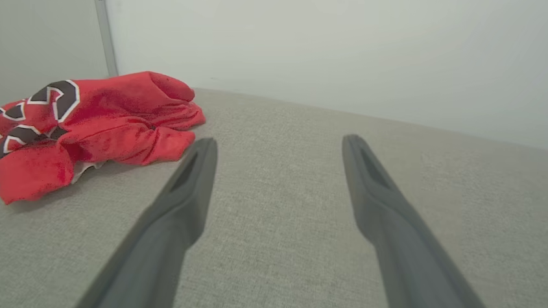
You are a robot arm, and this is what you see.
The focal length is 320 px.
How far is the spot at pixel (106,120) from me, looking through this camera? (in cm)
Maybe 32.5 cm.
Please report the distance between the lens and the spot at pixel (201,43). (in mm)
Around 739 mm.
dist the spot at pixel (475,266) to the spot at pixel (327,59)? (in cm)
That's roughly 51.1 cm.
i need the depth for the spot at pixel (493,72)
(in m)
That's 0.576 m.
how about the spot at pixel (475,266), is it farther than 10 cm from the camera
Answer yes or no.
yes
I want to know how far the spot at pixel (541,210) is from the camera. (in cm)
Somewhere near 30.8 cm.
